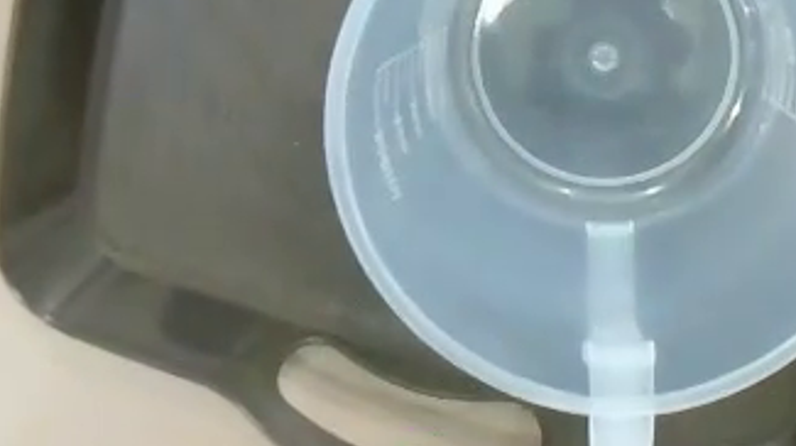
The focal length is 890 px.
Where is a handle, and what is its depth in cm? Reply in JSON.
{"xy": [618, 371], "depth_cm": 16.1}
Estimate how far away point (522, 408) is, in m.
0.283
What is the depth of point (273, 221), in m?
0.268
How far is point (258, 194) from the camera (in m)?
0.265
